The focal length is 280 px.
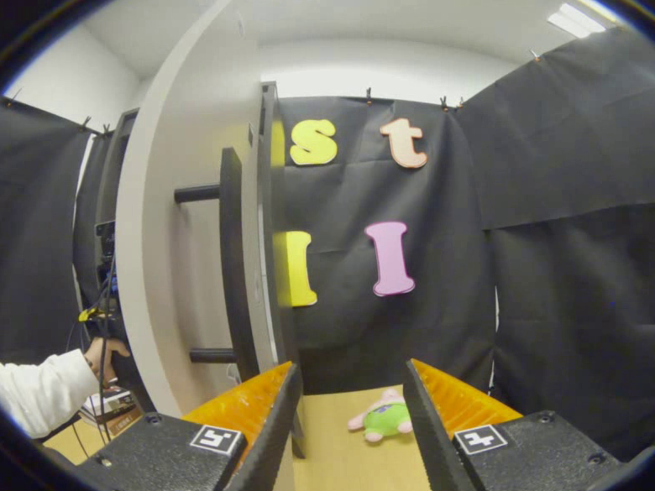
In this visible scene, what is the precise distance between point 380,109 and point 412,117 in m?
0.16

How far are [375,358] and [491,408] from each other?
102.5 centimetres

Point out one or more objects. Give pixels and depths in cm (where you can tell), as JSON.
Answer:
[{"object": "white cabinet door", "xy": [179, 230], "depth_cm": 13.4}, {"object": "white sleeve", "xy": [36, 390]}, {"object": "light wooden tabletop", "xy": [355, 483]}]

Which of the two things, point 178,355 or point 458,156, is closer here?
point 178,355

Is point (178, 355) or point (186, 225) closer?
point (178, 355)

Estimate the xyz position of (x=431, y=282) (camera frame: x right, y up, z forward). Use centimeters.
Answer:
(40.9, -16.3, 100.0)

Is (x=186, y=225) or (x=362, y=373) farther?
(x=362, y=373)

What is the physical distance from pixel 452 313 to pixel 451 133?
912mm

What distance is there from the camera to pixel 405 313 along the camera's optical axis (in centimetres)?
99.8

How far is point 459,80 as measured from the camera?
1092 millimetres

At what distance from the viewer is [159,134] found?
104 mm

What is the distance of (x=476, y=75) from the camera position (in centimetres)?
108.7

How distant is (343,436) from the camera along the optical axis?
597 millimetres

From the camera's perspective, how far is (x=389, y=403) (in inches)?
25.90

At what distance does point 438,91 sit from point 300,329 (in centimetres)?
145.1

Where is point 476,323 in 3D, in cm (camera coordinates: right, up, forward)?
(62.4, -36.8, 96.6)

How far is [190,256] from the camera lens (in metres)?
0.15

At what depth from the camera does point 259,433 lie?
73 mm
